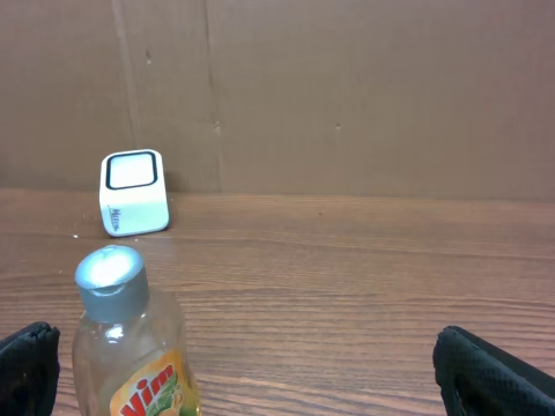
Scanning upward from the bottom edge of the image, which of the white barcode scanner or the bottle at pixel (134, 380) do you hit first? The bottle.
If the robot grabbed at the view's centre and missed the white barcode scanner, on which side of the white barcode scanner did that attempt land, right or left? Right.
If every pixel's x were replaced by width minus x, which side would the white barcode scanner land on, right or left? Right.
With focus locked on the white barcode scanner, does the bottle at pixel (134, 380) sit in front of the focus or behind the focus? In front of the focus.
